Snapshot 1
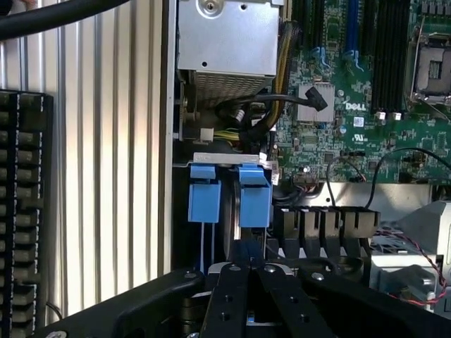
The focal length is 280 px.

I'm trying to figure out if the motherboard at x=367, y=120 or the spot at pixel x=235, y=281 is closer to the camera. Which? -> The spot at pixel x=235, y=281
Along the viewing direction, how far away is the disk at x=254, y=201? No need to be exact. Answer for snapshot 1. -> Approx. 19 centimetres
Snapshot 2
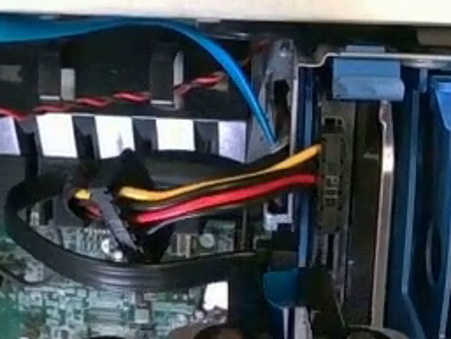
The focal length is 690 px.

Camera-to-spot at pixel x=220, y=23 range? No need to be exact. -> Approx. 18 centimetres
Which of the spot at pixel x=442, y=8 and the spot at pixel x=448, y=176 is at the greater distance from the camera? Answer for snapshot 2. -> The spot at pixel x=448, y=176
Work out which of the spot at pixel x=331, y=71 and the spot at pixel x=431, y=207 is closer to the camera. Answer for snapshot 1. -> The spot at pixel x=431, y=207
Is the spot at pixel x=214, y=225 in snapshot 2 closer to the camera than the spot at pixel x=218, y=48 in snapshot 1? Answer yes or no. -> No
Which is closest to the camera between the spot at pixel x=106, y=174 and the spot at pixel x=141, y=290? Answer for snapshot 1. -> The spot at pixel x=141, y=290
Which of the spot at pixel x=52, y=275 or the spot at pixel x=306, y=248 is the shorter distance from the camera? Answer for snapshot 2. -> The spot at pixel x=306, y=248
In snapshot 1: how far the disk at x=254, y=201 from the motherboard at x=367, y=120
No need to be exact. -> Approx. 23 centimetres
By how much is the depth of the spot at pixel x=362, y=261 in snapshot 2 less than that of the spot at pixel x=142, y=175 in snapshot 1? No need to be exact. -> 15 centimetres
